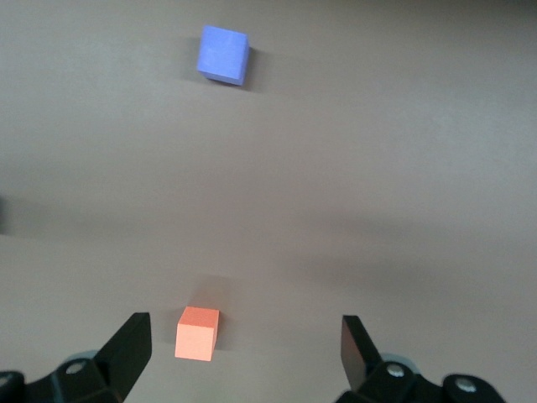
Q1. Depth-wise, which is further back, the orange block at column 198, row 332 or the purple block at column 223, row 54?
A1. The orange block sits farther back.

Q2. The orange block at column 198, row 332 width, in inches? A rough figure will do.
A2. 3 in, roughly.

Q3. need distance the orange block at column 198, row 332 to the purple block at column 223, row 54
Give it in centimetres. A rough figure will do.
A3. Somewhere around 43 cm.

